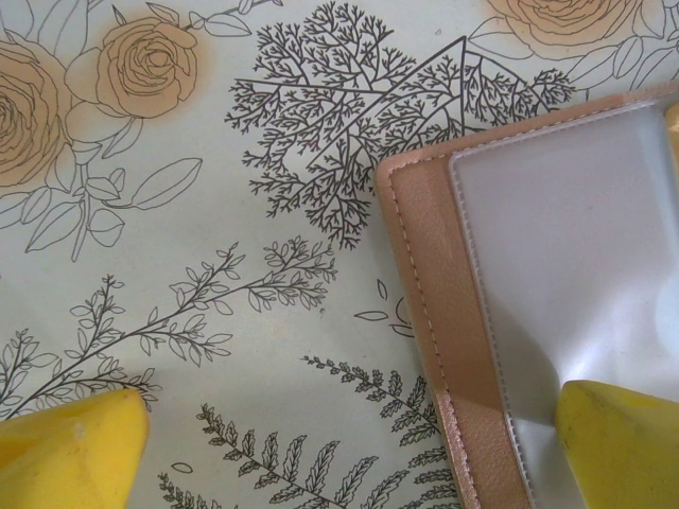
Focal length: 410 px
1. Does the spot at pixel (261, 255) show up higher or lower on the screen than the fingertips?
The spot at pixel (261, 255) is higher in the picture.
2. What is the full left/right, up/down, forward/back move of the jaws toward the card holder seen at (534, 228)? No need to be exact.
The fingertips need to go 4 centimeters right, 3 centimeters up and 2 centimeters forward.
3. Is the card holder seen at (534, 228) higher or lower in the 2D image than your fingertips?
The card holder seen at (534, 228) is higher in the 2D image.
